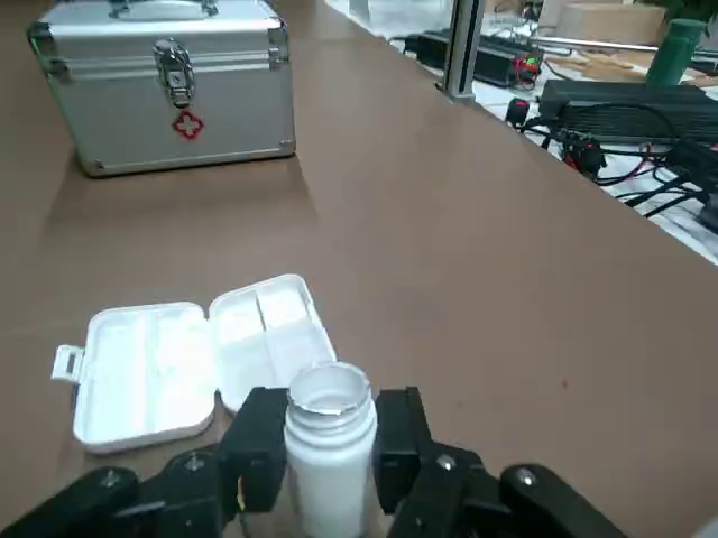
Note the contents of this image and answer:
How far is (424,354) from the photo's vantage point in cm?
31.8

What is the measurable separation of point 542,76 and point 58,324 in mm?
935

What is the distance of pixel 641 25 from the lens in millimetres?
1093

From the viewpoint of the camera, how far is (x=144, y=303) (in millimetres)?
351

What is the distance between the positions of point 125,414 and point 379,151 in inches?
17.42

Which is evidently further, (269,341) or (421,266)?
(421,266)

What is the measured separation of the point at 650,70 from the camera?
0.78 meters

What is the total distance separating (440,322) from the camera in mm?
344

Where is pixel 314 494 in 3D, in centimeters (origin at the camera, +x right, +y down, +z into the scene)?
(-1.4, 6.3, 12.2)

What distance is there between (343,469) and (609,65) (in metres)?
1.17

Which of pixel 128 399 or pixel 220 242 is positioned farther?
pixel 220 242

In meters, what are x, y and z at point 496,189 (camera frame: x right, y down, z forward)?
(0.159, -0.099, 0.513)

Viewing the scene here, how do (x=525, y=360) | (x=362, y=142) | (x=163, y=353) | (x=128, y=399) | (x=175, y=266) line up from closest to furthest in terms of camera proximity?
(x=128, y=399) < (x=163, y=353) < (x=525, y=360) < (x=175, y=266) < (x=362, y=142)

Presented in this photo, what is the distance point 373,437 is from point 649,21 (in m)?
1.39

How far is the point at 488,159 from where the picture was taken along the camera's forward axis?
0.57 m

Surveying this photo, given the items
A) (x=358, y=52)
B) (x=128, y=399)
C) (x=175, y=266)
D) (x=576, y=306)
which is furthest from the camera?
(x=358, y=52)

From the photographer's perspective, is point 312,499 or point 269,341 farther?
point 269,341

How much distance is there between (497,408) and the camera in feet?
0.94

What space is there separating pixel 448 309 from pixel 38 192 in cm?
46.5

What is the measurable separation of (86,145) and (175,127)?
96 mm

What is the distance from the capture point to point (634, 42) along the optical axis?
1108mm

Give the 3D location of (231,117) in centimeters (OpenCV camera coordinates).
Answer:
(-15.2, -18.2, 50.2)

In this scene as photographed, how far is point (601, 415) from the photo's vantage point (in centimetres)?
28.3
